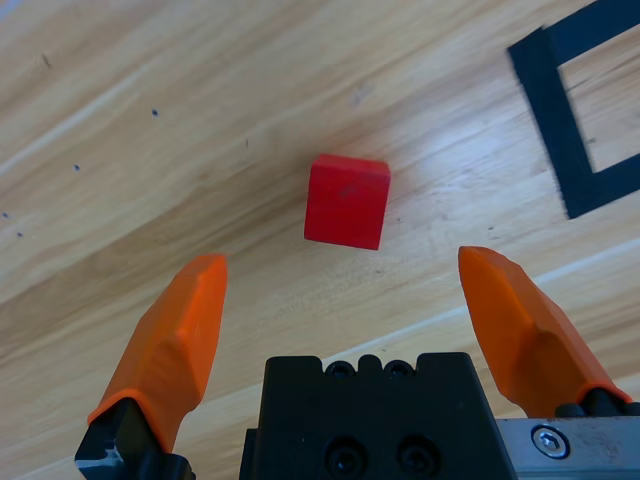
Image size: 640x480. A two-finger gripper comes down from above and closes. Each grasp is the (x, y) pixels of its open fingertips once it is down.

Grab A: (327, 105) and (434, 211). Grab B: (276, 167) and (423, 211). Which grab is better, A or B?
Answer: B

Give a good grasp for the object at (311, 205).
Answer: [[294, 188], [402, 203]]

